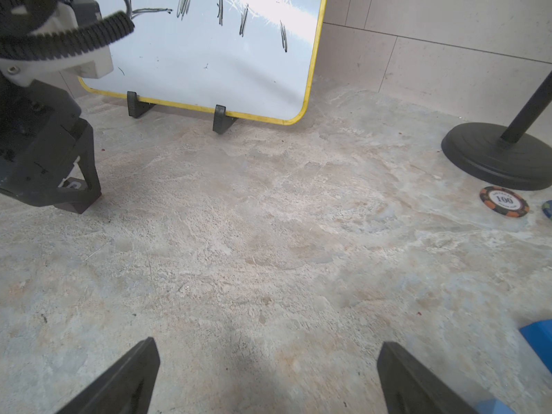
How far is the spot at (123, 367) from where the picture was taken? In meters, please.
0.068 m
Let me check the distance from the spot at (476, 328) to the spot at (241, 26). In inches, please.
13.9 in
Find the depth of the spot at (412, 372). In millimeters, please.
75 mm
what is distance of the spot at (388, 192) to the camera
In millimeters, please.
261 mm
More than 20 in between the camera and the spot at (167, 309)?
nope
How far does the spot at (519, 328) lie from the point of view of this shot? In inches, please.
6.5 in
